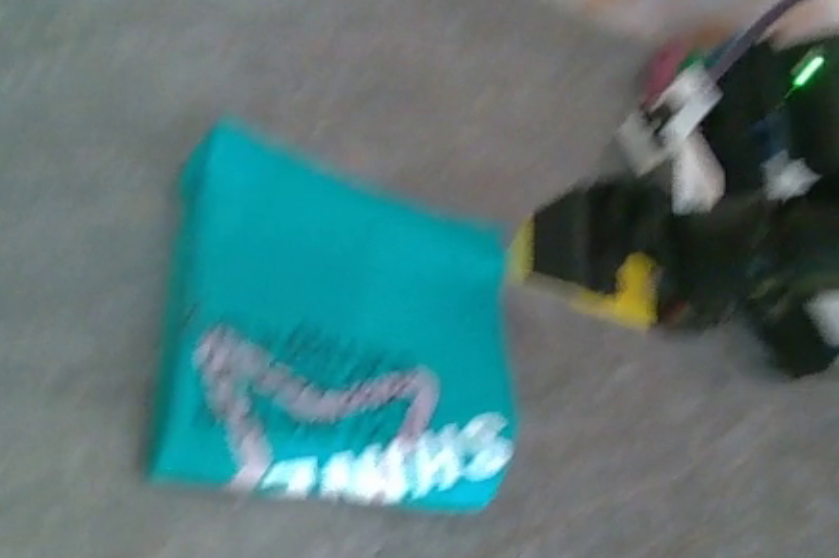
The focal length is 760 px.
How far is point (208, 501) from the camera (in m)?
0.385
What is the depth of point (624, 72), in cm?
74.1
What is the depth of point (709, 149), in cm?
60.7
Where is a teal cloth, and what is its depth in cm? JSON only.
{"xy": [335, 362], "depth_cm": 41.3}
